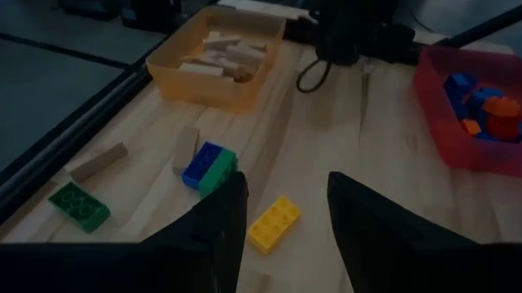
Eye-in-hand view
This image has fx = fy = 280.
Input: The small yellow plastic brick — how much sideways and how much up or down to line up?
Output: left by 1 millimetre / down by 146 millimetres
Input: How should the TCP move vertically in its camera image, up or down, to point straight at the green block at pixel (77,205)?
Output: down
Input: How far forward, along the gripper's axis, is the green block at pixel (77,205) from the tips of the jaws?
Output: 186 millimetres
